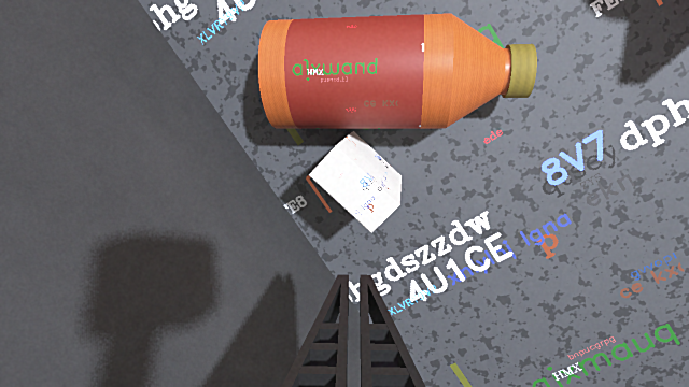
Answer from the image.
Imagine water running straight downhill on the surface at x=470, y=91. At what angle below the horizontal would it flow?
41°
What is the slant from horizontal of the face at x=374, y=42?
29°
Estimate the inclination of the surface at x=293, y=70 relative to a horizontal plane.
3°
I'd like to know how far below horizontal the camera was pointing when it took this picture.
74°
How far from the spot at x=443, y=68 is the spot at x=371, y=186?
7.2 centimeters
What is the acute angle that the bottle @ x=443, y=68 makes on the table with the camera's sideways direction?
1°
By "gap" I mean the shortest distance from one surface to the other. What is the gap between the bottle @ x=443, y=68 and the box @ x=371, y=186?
0.5 centimeters
